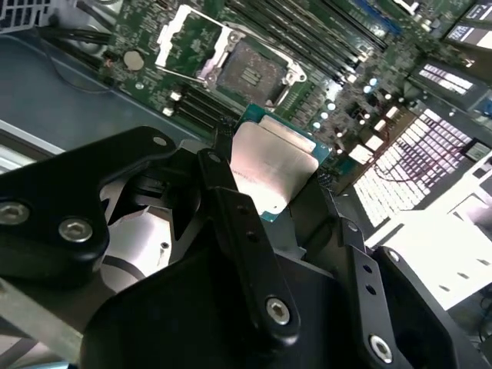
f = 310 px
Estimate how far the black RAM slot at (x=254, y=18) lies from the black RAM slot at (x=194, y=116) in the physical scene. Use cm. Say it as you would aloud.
Twelve centimetres
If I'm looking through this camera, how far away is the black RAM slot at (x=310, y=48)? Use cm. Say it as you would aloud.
Thirty-one centimetres
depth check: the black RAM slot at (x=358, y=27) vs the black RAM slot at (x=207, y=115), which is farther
The black RAM slot at (x=207, y=115)
